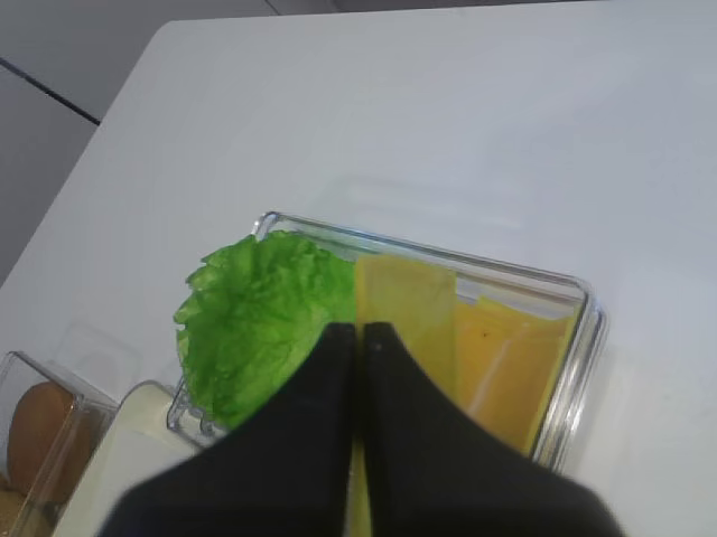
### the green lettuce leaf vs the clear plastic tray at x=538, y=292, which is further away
green lettuce leaf

